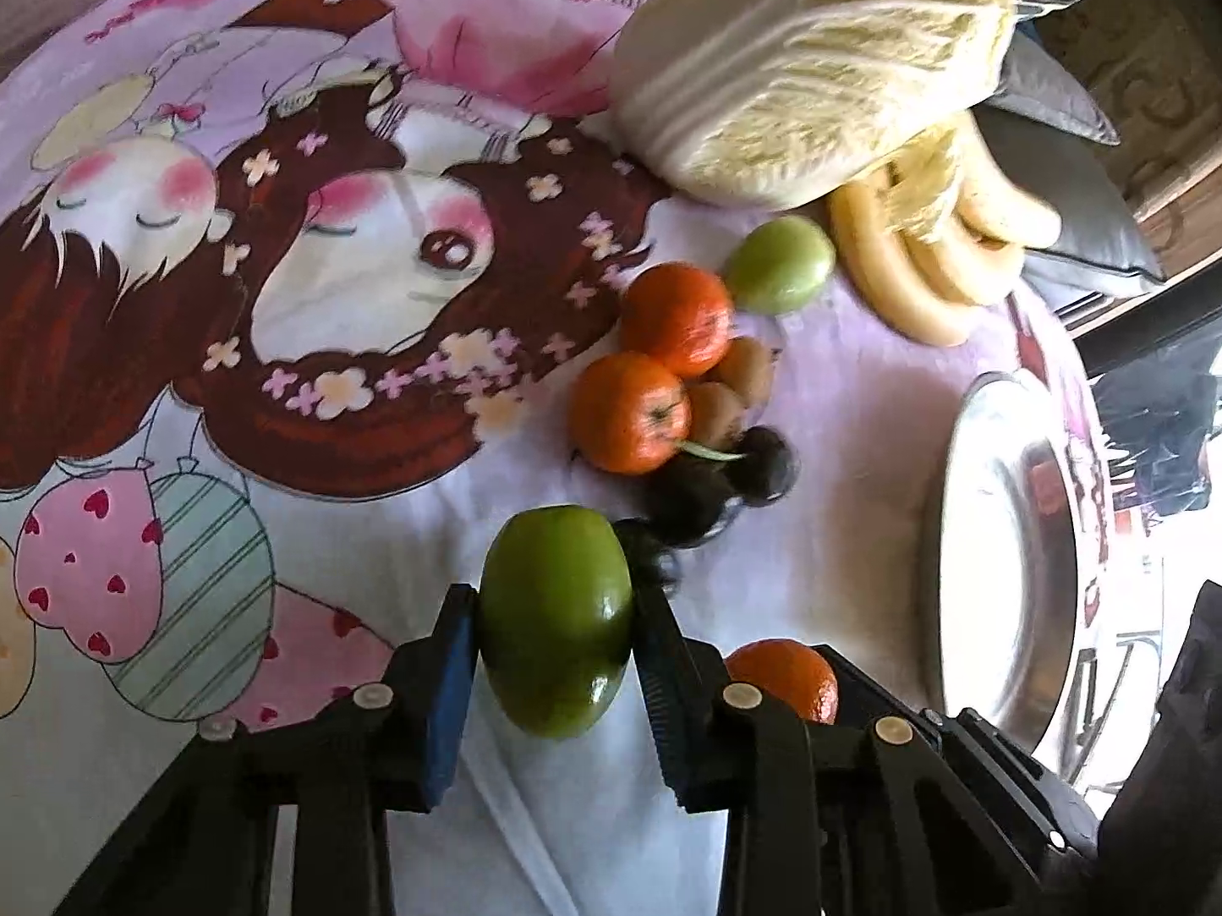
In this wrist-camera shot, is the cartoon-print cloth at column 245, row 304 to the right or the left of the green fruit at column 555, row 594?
Left.
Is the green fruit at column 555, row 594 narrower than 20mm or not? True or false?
False.
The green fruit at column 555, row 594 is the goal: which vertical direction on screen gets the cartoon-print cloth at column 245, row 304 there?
Down.
